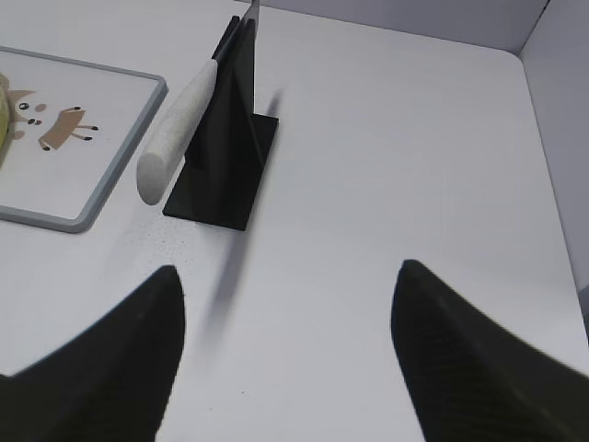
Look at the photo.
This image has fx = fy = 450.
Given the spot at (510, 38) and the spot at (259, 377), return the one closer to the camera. The spot at (259, 377).
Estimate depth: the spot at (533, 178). 49.6 cm.
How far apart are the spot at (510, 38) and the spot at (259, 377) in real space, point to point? 57.5 cm.
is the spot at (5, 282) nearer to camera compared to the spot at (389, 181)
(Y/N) Y.
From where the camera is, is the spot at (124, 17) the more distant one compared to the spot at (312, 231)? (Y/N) Y.
